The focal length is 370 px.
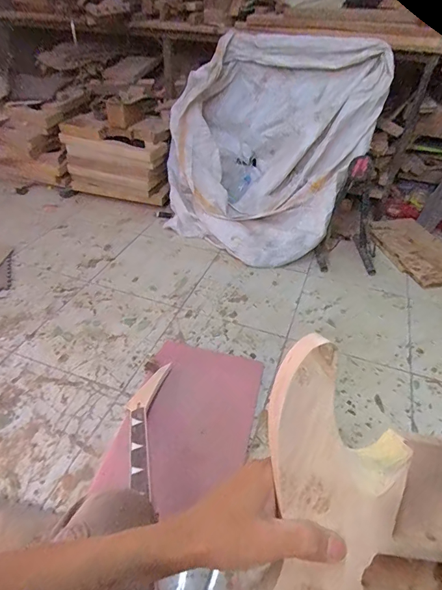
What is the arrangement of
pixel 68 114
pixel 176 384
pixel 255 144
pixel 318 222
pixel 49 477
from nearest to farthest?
pixel 49 477 < pixel 176 384 < pixel 318 222 < pixel 255 144 < pixel 68 114

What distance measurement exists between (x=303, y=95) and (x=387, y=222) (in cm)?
71.1

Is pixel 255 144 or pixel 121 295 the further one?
pixel 255 144

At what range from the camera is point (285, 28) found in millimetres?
1514

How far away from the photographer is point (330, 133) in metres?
1.513

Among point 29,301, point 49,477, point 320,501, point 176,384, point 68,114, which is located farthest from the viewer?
point 68,114

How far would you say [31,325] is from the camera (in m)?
1.245

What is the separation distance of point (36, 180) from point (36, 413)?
55.20 inches

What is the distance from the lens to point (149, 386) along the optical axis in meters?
1.050

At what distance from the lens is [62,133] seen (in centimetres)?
178.0

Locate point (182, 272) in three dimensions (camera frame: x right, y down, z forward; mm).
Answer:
(-156, -91, 1518)

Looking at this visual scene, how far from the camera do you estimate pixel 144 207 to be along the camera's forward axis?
184.7cm

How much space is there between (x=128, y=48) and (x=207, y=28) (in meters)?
0.386

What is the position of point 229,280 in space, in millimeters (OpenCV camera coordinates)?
(32, -57, 1474)

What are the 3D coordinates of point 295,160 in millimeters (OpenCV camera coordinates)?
(324, -582, 1609)

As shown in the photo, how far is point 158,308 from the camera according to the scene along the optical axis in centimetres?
133.8

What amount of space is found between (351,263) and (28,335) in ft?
4.151

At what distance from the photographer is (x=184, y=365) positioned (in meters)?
1.124

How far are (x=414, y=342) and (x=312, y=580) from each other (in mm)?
1117

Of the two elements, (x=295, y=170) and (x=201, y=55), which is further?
(x=201, y=55)

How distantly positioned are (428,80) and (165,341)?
1489mm

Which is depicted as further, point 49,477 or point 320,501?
point 49,477

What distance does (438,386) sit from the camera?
3.661 feet
